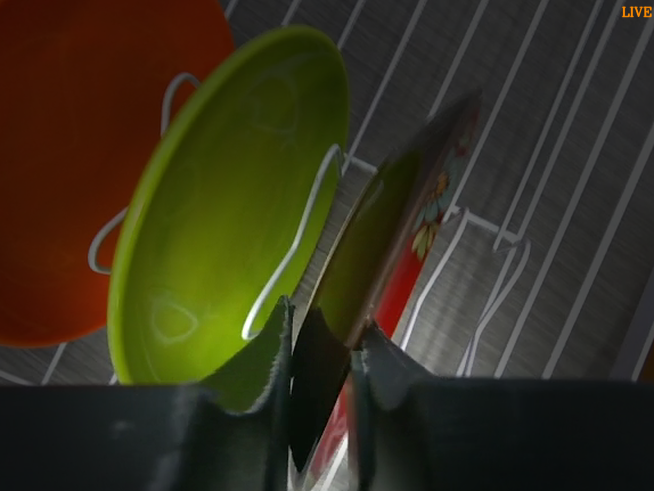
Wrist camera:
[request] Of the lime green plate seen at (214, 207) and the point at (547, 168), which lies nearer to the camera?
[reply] The lime green plate seen at (214, 207).
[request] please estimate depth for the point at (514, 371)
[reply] 26.0 centimeters.
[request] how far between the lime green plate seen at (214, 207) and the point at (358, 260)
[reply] 5.7 centimeters.
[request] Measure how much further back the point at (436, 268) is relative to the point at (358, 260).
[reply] 13.2 centimeters.
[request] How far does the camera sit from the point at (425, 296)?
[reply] 25.8 centimeters.
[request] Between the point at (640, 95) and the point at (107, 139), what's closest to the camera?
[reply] The point at (107, 139).
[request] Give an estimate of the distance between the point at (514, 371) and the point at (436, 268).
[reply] 7.8 centimeters.
